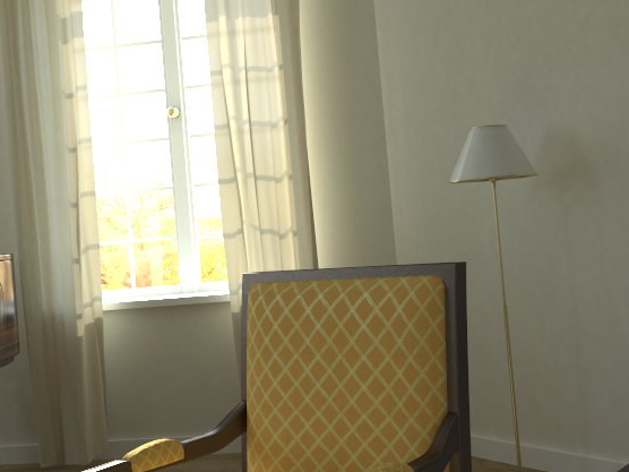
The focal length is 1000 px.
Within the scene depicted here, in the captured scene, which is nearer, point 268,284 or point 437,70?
point 268,284

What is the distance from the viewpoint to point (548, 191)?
4.43 meters

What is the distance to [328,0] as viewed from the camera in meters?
5.39

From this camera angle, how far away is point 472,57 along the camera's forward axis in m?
4.76

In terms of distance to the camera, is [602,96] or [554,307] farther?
[554,307]

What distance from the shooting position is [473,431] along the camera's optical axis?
4974mm

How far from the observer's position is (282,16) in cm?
527

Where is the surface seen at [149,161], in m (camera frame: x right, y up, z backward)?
(-0.97, 0.44, -5.94)

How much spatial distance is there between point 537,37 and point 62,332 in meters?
2.98

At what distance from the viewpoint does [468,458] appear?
2217 mm

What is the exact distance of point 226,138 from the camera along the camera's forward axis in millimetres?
5338

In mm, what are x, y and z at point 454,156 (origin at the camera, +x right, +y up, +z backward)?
(691, 392, -4924)

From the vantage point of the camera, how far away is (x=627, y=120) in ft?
13.3

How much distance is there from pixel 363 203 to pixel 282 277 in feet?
9.40

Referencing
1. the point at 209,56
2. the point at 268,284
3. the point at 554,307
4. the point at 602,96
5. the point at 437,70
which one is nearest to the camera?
the point at 268,284

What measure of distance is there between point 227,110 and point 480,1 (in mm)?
1517

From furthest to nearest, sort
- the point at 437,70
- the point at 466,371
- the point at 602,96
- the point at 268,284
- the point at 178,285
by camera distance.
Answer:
the point at 178,285 > the point at 437,70 > the point at 602,96 > the point at 268,284 > the point at 466,371

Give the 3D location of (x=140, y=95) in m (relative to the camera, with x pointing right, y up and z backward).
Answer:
(-1.03, 0.83, -5.94)

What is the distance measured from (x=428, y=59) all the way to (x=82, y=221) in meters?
2.06

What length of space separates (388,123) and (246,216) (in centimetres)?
92

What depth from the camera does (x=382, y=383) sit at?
229cm

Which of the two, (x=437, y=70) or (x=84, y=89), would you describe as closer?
(x=437, y=70)

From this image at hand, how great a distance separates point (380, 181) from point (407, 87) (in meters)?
0.53
